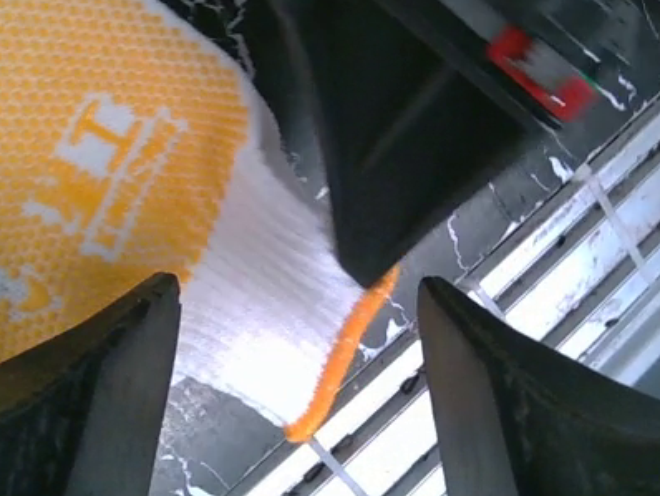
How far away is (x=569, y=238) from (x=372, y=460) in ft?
0.41

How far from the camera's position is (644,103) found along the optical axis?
0.960 ft

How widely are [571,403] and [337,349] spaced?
138 mm

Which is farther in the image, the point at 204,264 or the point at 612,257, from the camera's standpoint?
the point at 612,257

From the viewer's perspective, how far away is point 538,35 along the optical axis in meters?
0.11

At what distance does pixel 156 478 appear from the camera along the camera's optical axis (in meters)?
0.23

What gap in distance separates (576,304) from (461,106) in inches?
6.95

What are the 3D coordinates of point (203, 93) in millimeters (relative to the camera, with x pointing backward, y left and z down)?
(-204, 41, -49)

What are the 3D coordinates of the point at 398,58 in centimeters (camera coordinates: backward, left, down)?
(-14.5, -1.5, -4.3)

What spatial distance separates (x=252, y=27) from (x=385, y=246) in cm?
10.0

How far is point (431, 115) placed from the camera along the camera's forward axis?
14.7cm

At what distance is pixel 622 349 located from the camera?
0.982 feet

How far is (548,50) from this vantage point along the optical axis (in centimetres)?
11.4

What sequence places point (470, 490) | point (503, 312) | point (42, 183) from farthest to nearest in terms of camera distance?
1. point (503, 312)
2. point (42, 183)
3. point (470, 490)

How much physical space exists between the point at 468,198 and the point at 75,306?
0.12 metres

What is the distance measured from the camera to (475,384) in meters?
0.10

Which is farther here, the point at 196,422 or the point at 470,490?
the point at 196,422

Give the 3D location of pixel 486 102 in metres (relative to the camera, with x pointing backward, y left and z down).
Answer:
(-0.136, -0.033, -0.031)

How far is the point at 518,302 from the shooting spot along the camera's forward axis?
278 mm

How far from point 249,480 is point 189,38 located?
157mm

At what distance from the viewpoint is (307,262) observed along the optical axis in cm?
20.8

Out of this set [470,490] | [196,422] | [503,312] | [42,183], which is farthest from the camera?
[503,312]

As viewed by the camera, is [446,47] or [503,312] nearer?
[446,47]
